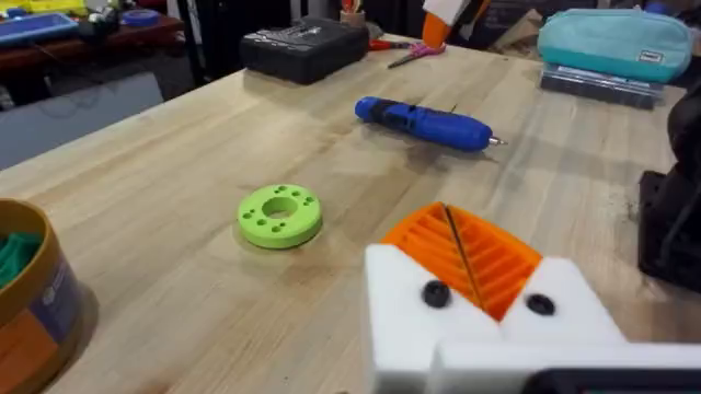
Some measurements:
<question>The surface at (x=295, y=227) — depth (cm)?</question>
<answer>about 39.9 centimeters</answer>
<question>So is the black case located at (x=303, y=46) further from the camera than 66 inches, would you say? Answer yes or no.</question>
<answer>no</answer>
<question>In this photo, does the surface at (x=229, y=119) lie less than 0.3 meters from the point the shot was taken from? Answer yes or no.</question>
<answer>no</answer>
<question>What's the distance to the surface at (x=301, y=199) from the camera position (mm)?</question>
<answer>about 435 millimeters</answer>
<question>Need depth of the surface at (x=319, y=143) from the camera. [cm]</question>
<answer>about 57.1 centimeters</answer>
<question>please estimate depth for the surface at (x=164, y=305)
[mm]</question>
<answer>about 345 millimeters</answer>
